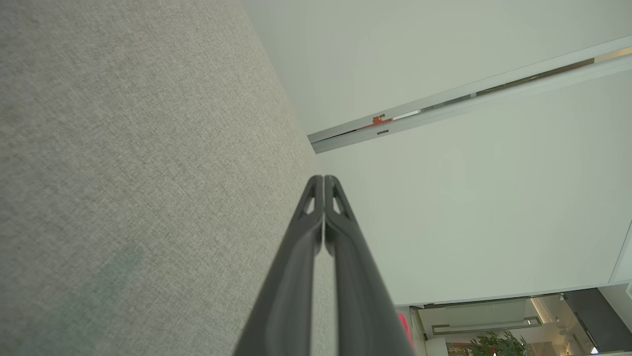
Q: Depth reading at pixel 459,170?
A: The depth of pixel 459,170 is 76.4 centimetres.
Q: Depth reading at pixel 470,114?
A: The depth of pixel 470,114 is 67.0 centimetres.
Q: Depth reading at pixel 284,198?
A: The depth of pixel 284,198 is 29.6 centimetres.
Q: Depth reading at pixel 495,278?
A: The depth of pixel 495,278 is 100.5 centimetres.
Q: Depth reading at pixel 53,287?
A: The depth of pixel 53,287 is 10.2 centimetres.
Q: Depth reading at pixel 212,87?
A: The depth of pixel 212,87 is 22.7 centimetres.
Q: Give the depth of pixel 490,275 relative to the camera.
A: Measured from the camera, pixel 490,275 is 100.4 centimetres away.
Q: how far pixel 490,275 from pixel 470,114
A: Measured point to point, pixel 490,275 and pixel 470,114 are 75.8 centimetres apart.
